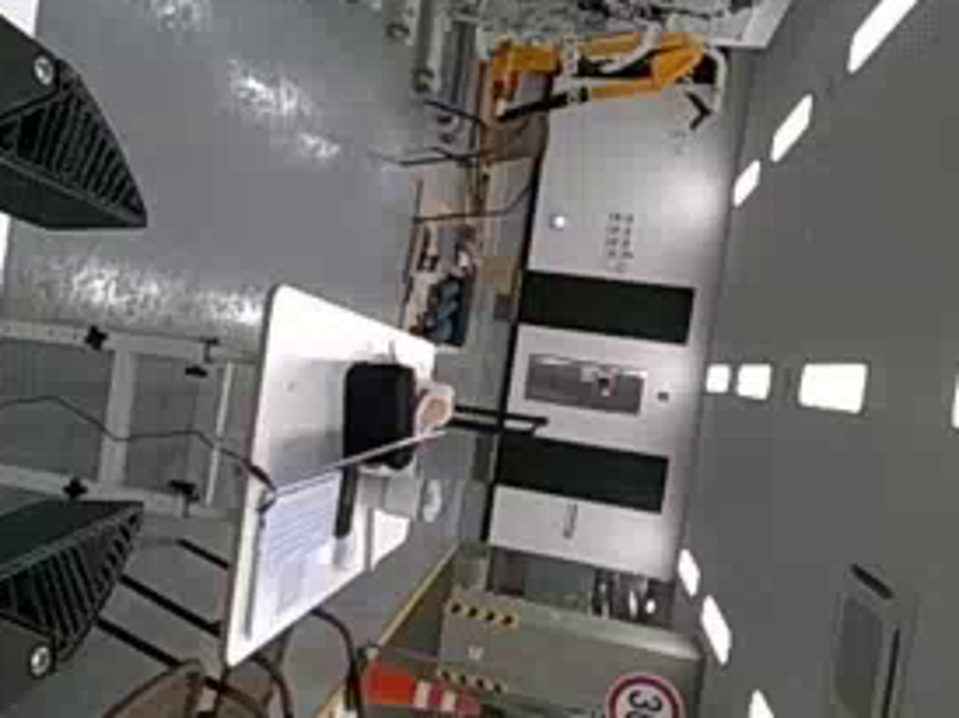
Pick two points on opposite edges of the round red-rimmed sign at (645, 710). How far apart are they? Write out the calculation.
Physical size ≈ 42.6 cm
Edge pixels: (610, 710), (684, 710)
Apparent size = 684 − 610 = 74 px
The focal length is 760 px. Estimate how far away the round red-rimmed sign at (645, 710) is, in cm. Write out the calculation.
Depth = focal length × physical size ÷ apparent size = 760 × 42.6 ÷ 74 = 437.5 cm
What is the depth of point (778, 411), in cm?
609.2
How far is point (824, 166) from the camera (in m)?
5.836
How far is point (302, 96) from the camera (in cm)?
287.2
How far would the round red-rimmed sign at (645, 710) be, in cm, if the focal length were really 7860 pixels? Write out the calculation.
Depth = focal length × physical size ÷ apparent size = 7860 × 42.6 ÷ 74 = 4524.8 cm
